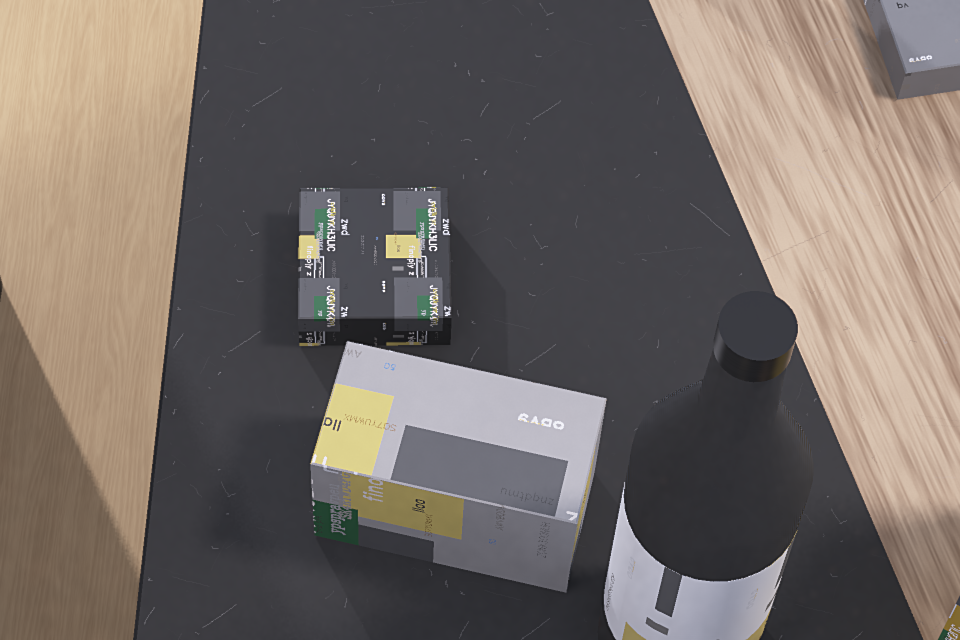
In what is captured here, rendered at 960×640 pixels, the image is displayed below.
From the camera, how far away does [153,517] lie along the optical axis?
48.13 inches

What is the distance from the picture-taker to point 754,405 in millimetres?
964

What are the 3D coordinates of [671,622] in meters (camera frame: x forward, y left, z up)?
(1.096, -0.084, -0.132)

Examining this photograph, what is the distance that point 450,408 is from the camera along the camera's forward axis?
45.98 inches

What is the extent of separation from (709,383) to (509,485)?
0.660 ft

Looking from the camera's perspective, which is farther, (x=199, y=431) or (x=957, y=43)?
(x=957, y=43)

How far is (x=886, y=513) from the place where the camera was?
1236mm

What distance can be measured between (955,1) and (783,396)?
0.833 ft

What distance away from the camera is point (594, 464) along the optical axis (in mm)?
1212

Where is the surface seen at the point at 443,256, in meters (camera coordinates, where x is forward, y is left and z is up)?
(1.267, 0.018, 0.032)

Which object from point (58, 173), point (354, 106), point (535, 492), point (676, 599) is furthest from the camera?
point (58, 173)

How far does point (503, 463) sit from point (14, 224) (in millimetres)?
949

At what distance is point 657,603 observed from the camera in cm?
108.8

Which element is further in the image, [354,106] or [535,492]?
[354,106]

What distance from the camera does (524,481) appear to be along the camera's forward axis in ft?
3.775

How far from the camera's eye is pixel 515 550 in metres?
1.181

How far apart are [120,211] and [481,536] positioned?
91.2 centimetres
